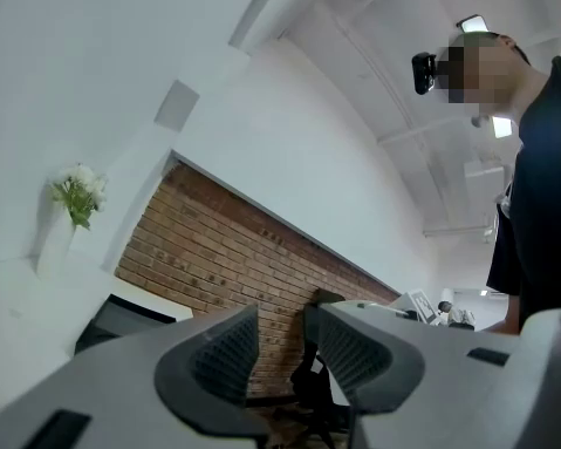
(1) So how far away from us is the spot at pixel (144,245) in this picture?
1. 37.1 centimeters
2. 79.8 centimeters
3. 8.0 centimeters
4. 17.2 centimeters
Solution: 2.
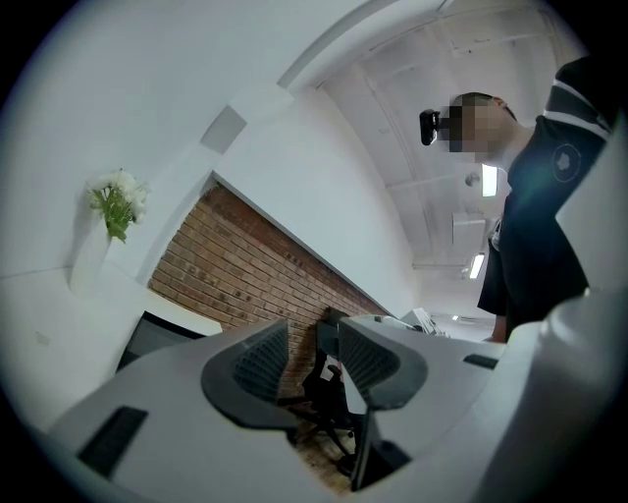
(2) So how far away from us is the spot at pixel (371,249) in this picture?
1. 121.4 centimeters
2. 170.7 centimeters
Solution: 2.
